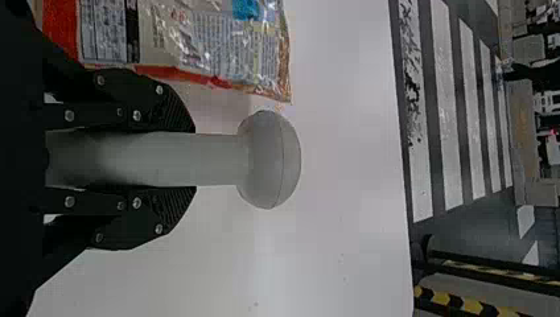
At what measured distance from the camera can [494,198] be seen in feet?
13.433

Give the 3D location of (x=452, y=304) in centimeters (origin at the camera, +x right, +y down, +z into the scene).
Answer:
(112.9, 99.2, 191.4)

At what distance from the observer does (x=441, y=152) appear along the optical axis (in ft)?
9.178

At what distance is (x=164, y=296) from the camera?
246 mm

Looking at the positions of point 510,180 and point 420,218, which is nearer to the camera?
point 420,218

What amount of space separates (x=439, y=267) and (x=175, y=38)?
2.301 meters

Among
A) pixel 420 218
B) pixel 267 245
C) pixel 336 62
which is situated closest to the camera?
pixel 267 245

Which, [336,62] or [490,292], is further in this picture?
[490,292]

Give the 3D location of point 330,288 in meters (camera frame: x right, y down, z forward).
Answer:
(0.065, 0.184, 0.399)

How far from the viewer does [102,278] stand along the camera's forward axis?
21.6cm

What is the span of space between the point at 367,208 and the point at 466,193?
342.3 cm

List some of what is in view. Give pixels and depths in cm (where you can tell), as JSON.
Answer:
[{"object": "bag", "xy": [218, 45], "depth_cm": 24.7}, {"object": "scanner", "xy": [271, 160]}]

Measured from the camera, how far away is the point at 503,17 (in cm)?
515.5

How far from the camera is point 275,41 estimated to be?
0.909ft

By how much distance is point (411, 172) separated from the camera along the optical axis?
2.313 m

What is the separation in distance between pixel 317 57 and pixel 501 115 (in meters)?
5.750

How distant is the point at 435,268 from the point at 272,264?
2117 millimetres

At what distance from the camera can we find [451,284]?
2.084 meters
